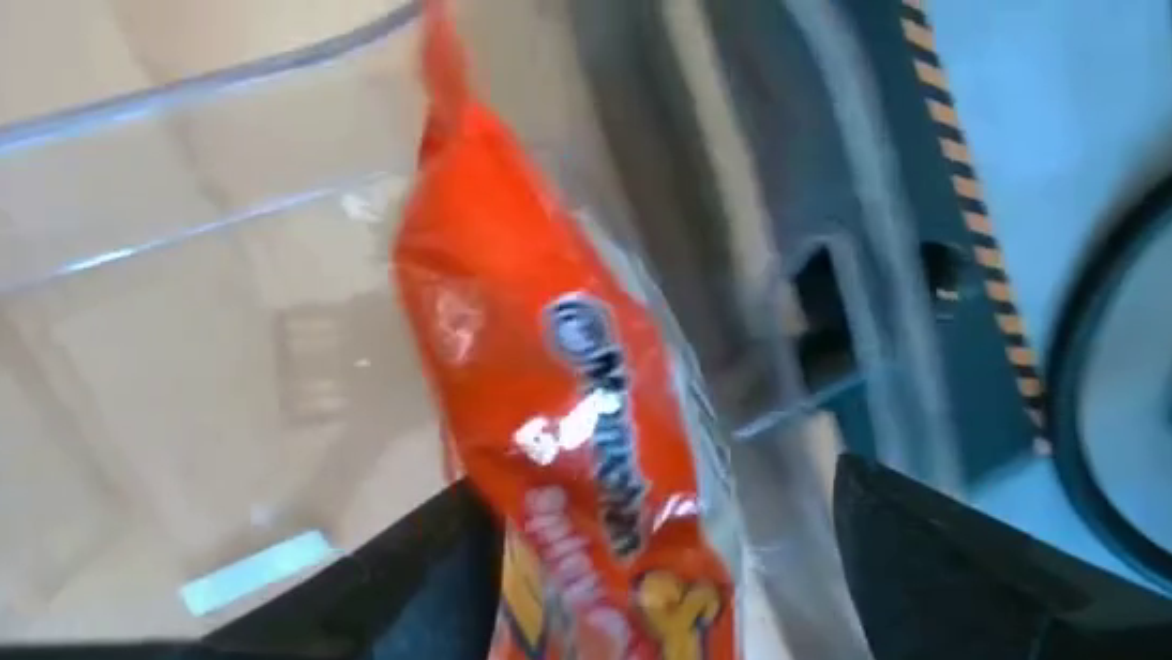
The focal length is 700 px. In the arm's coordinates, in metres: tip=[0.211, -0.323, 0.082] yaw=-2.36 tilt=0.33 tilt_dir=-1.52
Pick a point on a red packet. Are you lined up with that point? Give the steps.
Red packet: at (564, 493)
Going straight down, the gripper lands at: (656, 503)
Gap right in the image: about -0.018 m
Gap up in the image: about 0.007 m
Image right, in the arm's axes = (cos(yaw), sin(yaw)) = (cos(-2.36), sin(-2.36)) = (-0.710, -0.704)
Image up, in the arm's axes = (-sin(yaw), cos(yaw)) = (0.704, -0.710)
Move = gap right * image right + gap up * image up = -0.018 * (-0.710, -0.704) + 0.007 * (0.704, -0.710) = (0.018, 0.008) m
Target = tip + move = (0.211, -0.323) + (0.018, 0.008) = (0.229, -0.315) m
Distance to move = sqrt(0.018^2 + 0.008^2) = 0.01970 m
Lined up (within 0.02 m)? 0.01970 < 0.02, so yes
